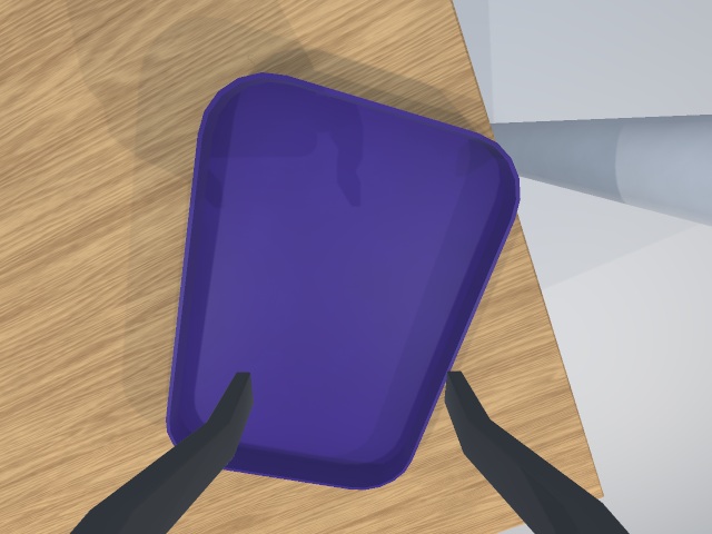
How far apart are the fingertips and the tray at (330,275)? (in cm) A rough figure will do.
12
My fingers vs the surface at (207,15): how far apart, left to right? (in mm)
left: 78
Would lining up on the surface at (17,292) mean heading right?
No
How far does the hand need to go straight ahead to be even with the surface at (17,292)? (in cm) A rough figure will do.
12
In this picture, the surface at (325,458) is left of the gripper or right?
left
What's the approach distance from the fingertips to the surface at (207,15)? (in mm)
117
